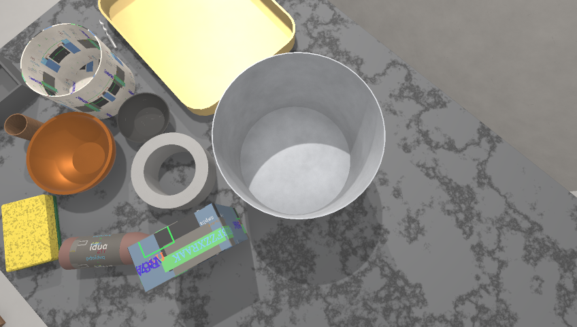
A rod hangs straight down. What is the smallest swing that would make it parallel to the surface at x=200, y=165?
90 deg.

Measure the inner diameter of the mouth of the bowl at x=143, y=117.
0.082 meters.

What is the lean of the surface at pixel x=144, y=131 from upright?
89 deg.

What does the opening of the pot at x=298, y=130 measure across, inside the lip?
0.191 meters.

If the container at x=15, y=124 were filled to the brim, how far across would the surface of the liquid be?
0.032 meters.

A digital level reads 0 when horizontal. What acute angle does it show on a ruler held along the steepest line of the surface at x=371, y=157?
88 deg.

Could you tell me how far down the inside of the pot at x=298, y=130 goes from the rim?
0.147 meters.

